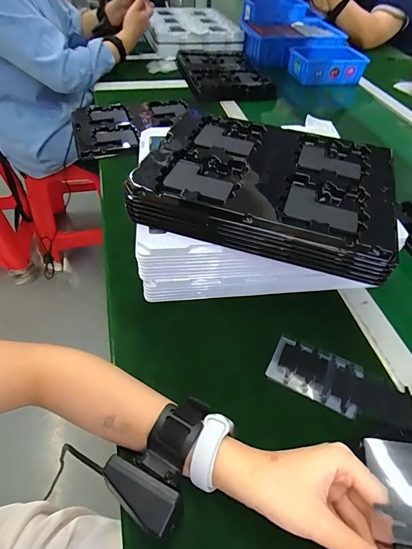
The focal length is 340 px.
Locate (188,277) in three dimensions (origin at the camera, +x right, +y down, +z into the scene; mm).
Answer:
(-22, 3, 427)

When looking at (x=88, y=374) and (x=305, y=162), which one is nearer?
(x=88, y=374)

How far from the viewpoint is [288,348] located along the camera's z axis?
0.408 meters

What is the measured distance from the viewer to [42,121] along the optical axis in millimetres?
991

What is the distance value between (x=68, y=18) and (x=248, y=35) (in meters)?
0.593

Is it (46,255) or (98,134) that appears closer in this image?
(98,134)

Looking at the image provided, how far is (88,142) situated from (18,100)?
419 mm

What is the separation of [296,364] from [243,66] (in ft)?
3.220

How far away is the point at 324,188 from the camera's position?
1.343ft

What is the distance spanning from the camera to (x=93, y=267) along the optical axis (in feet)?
5.225

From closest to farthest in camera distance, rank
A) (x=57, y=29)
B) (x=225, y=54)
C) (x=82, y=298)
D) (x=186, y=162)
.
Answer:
1. (x=186, y=162)
2. (x=57, y=29)
3. (x=225, y=54)
4. (x=82, y=298)

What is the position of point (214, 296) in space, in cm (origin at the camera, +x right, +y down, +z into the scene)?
(1.1, 3.0, 45.3)

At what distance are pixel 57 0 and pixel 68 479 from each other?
1.334 meters

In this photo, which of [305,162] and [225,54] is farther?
[225,54]

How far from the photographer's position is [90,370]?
12.69 inches

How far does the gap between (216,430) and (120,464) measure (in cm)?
8.7

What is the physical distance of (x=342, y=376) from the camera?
385 millimetres

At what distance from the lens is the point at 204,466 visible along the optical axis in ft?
0.912

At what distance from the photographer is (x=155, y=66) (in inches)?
40.84

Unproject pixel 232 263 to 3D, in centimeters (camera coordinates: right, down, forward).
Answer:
(3.2, -1.4, 41.7)

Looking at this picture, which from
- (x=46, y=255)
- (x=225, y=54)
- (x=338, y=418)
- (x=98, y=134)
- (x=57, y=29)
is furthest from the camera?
(x=46, y=255)

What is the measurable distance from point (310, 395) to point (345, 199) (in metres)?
0.230

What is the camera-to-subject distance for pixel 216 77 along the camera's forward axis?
3.153ft
